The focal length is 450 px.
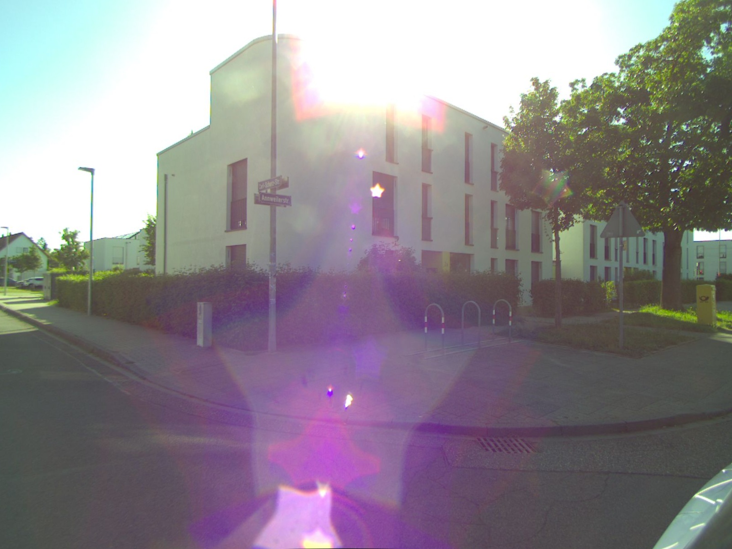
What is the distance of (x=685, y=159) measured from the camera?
18.3 m

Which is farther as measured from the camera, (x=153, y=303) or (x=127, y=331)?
(x=153, y=303)

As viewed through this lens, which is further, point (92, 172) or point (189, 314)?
point (92, 172)

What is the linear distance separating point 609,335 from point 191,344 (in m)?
9.32

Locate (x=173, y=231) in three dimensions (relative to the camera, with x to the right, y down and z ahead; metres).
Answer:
(-8.44, -1.83, 19.51)

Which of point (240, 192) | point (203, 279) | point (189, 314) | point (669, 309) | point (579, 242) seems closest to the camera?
point (203, 279)

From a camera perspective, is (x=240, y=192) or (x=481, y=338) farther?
(x=240, y=192)

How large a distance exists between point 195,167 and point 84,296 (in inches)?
269

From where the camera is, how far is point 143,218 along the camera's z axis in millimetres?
31862

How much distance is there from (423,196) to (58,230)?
31.4m

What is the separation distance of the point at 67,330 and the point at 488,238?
713 inches

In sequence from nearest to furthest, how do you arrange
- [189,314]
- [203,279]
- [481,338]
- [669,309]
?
[481,338]
[203,279]
[189,314]
[669,309]

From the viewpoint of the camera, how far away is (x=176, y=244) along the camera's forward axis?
1922 cm

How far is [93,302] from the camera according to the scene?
1740 cm

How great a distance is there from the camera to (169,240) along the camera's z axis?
65.1 ft

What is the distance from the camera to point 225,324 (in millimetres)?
9284

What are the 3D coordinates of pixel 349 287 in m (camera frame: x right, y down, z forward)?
(-0.41, 0.29, 10.79)

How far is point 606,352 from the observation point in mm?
9005

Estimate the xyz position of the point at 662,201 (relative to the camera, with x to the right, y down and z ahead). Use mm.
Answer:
(11637, -2758, 18428)

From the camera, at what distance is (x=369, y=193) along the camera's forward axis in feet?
55.2

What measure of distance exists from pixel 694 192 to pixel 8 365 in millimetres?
22055

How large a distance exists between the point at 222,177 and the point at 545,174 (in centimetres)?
1086

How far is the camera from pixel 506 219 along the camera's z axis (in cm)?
2402
